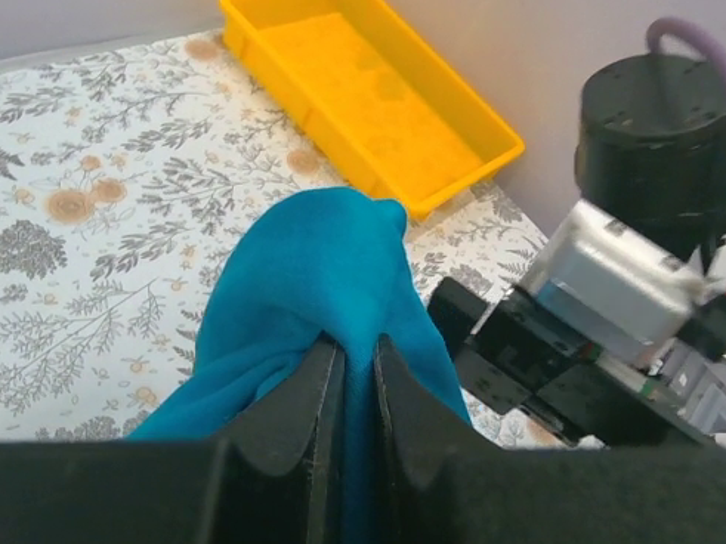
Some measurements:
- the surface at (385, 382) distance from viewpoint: 10.6 centimeters
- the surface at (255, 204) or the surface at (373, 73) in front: The surface at (255, 204)
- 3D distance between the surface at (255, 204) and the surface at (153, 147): 12.5 centimeters
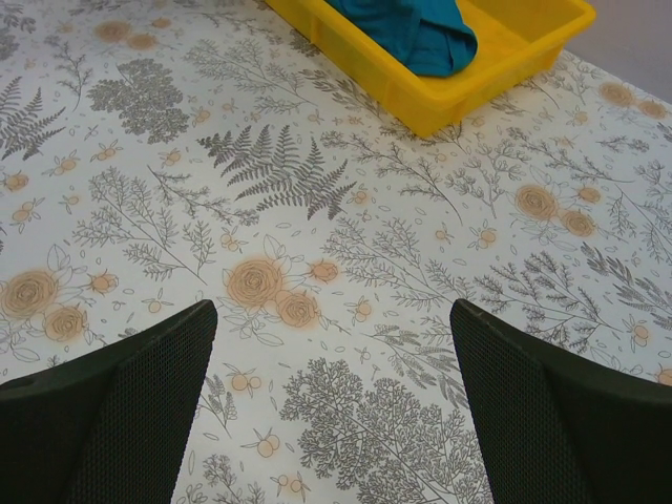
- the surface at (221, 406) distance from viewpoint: 28.0 centimeters
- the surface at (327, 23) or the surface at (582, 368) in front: The surface at (582, 368)
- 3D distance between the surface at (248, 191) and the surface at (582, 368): 32.2 centimeters
